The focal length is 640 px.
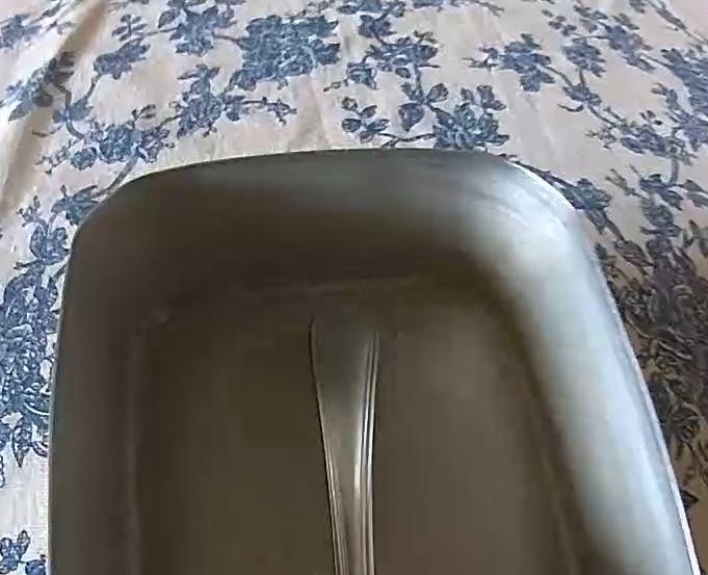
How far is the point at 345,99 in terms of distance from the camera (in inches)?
10.39

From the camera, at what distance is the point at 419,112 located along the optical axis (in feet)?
0.86

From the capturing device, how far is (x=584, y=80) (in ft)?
0.96

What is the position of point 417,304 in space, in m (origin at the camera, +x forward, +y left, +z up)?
(0.194, -0.019, -0.005)

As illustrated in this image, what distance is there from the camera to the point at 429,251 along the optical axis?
0.19m

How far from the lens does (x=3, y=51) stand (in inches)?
11.56

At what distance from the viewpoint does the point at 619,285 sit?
0.21 m

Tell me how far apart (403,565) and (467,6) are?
296 mm

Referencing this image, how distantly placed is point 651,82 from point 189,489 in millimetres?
299

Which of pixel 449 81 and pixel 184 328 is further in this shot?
pixel 449 81

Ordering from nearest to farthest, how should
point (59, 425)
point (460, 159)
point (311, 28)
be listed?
point (59, 425), point (460, 159), point (311, 28)

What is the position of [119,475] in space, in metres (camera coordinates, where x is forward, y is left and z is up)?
(0.151, 0.061, -0.046)

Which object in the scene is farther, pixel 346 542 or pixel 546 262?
pixel 546 262

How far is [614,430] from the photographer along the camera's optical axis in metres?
0.14

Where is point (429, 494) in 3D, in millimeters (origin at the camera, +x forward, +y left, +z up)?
(160, -20, -53)

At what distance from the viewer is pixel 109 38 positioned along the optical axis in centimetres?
29.4

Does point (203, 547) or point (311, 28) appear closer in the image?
point (203, 547)

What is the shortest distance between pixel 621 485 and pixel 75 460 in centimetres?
12.1

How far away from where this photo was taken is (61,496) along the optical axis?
0.11 meters

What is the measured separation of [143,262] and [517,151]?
0.16 metres

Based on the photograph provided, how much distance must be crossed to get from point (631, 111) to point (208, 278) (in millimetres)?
218

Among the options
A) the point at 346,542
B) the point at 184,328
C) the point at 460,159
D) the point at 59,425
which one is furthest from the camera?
the point at 184,328

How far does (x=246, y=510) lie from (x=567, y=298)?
100 millimetres
